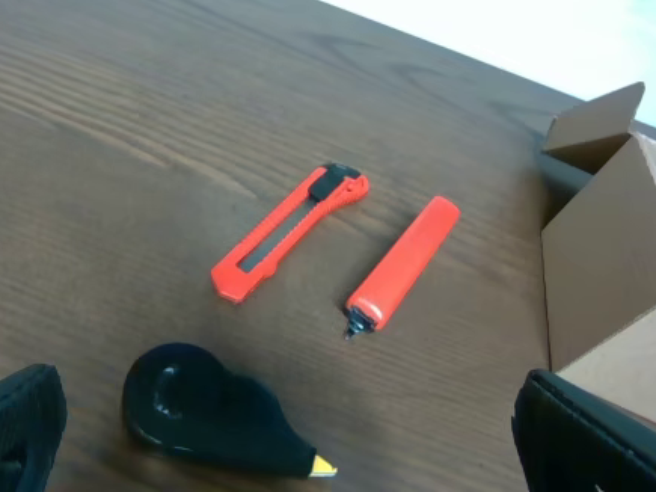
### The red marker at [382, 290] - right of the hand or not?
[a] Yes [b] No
[a] Yes

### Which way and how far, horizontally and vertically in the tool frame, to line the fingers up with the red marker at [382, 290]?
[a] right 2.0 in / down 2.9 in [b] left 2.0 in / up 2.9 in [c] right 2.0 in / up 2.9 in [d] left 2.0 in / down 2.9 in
[a] right 2.0 in / down 2.9 in

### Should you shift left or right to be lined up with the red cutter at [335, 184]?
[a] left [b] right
[b] right

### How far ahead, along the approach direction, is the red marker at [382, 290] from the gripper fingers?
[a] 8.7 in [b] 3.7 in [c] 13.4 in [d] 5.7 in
[d] 5.7 in

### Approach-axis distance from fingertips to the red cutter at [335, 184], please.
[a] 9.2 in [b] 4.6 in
[a] 9.2 in

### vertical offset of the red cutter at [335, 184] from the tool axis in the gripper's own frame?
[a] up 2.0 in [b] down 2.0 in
[b] down 2.0 in

